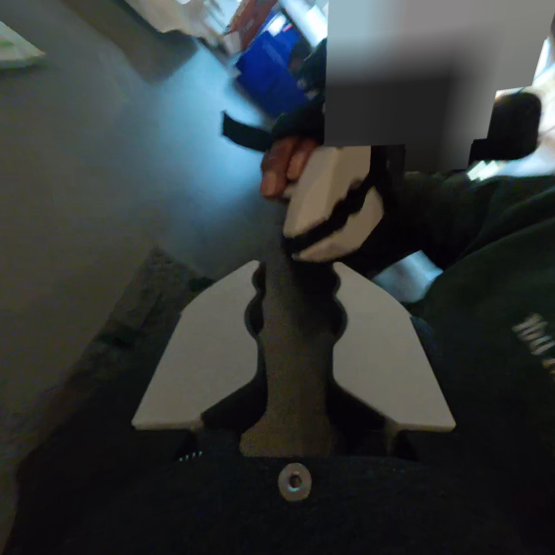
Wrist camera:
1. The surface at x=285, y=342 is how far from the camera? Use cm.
about 24.5 cm
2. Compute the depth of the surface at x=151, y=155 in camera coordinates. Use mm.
about 259 mm
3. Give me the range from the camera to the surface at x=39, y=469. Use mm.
about 115 mm
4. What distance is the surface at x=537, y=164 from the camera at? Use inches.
about 158.1 in
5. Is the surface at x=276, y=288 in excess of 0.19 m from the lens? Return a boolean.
true
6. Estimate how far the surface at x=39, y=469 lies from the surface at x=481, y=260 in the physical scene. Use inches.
about 14.1 in
